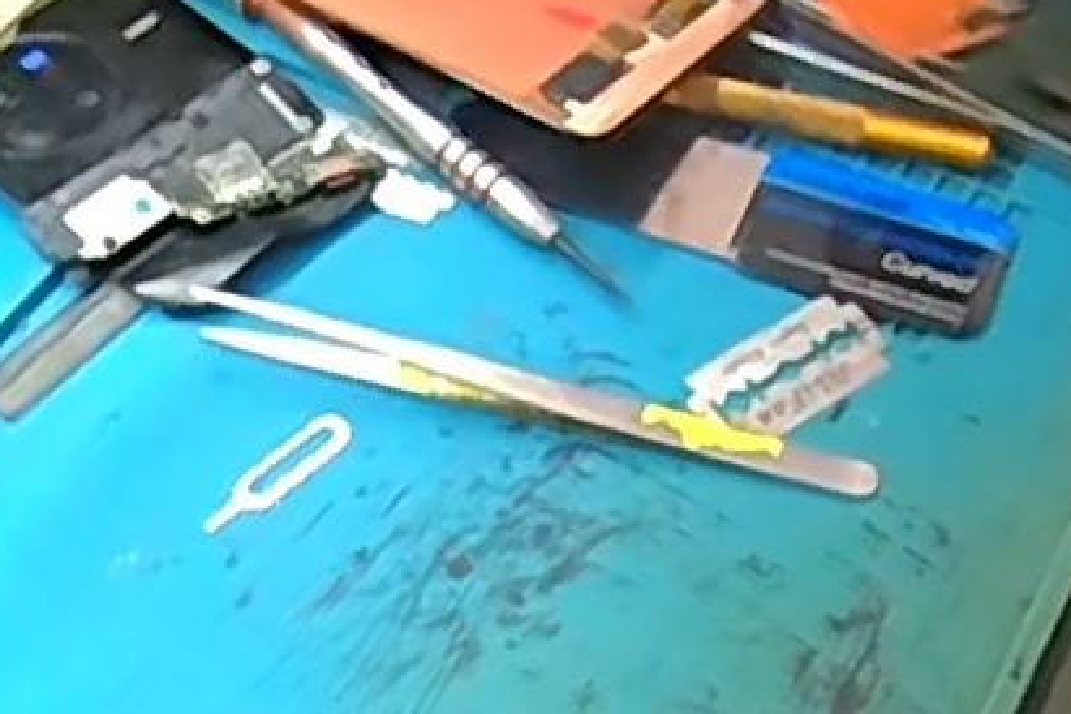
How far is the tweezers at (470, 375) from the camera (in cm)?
34.4
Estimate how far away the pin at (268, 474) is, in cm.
33.5
